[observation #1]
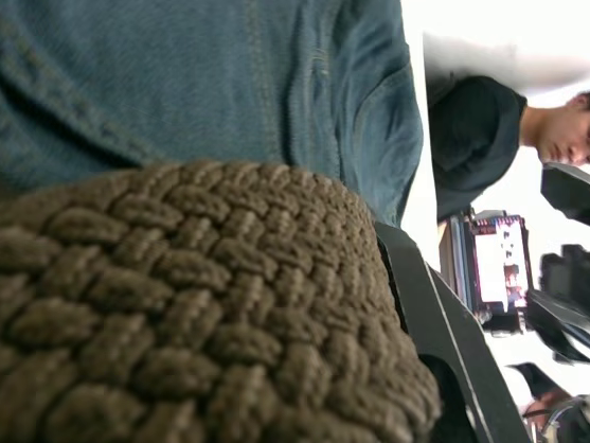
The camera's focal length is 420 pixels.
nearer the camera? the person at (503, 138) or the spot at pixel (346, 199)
spot at pixel (346, 199)
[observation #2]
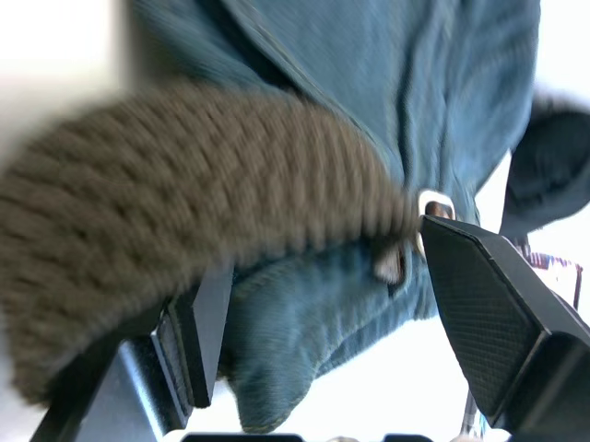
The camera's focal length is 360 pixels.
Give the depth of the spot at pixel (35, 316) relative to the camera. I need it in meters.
0.059
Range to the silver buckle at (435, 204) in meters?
0.141
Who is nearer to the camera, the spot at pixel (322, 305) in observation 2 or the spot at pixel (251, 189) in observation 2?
spot at pixel (251, 189) in observation 2
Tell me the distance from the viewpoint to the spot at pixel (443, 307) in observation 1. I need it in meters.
0.066
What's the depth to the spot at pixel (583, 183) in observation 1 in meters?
0.254
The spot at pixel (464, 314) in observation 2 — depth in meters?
0.076
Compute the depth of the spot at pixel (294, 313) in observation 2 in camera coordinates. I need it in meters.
0.111
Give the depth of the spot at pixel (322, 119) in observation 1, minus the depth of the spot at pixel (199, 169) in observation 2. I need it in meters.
0.207
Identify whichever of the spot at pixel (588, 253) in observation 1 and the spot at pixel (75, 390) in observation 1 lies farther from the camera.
spot at pixel (588, 253) in observation 1
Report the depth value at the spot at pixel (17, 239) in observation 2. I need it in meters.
0.063
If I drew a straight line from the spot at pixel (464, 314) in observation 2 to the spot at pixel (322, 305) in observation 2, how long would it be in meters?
0.051
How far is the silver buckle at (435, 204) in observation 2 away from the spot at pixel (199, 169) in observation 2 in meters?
0.107
